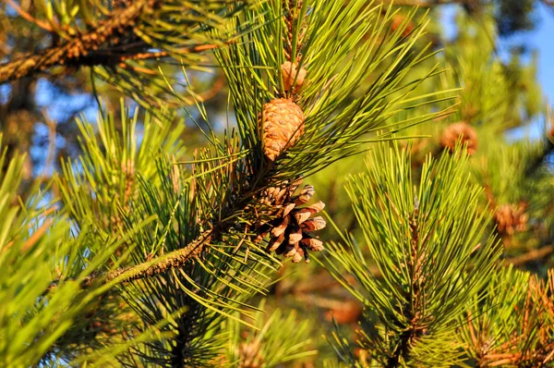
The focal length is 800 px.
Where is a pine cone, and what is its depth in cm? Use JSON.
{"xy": [292, 222], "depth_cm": 59.8}
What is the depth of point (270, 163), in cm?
55.2
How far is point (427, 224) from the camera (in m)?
0.664
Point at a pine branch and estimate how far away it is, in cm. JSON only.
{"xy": [150, 265], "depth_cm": 56.7}
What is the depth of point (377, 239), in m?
0.674
